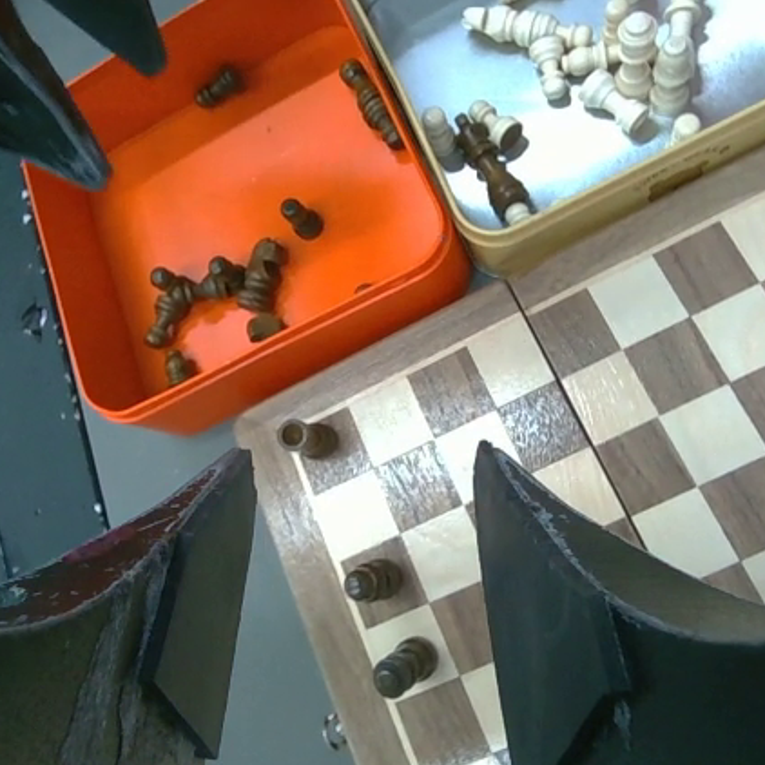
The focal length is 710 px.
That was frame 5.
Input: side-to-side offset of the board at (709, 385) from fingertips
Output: right by 13.4cm
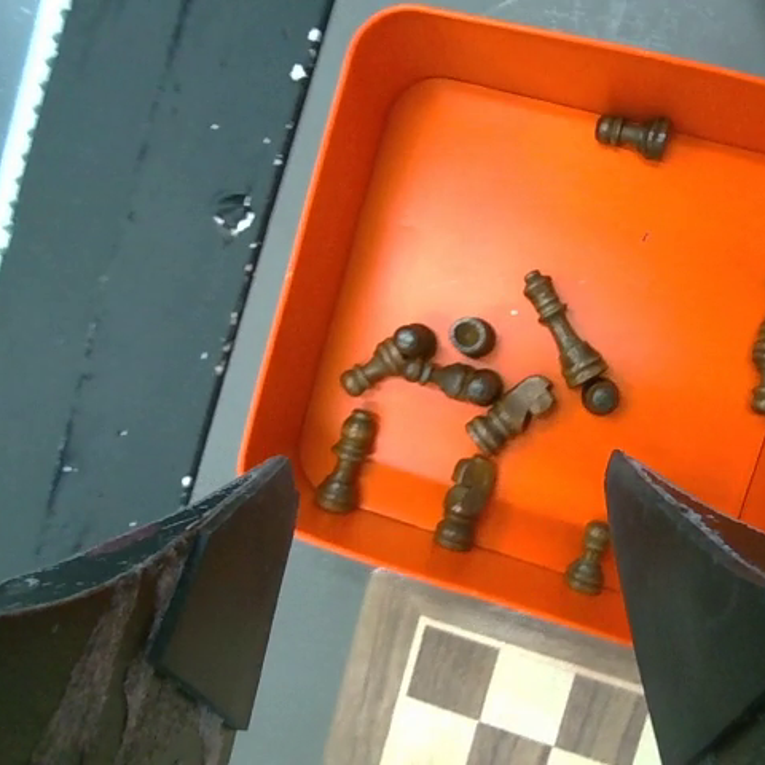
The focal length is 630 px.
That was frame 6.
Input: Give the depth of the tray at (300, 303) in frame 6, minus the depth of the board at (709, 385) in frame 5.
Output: -5.4cm
